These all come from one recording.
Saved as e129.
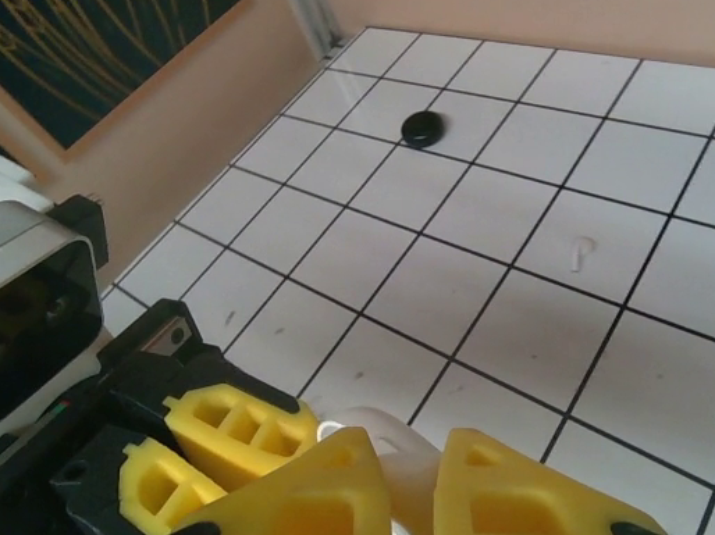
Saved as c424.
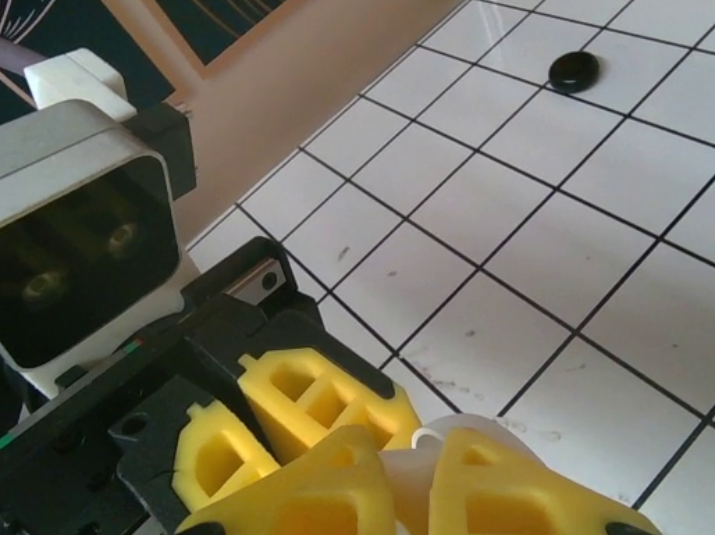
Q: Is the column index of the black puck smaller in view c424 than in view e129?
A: no
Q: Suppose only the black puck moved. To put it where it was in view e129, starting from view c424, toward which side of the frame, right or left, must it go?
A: left
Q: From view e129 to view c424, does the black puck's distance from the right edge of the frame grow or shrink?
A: shrink
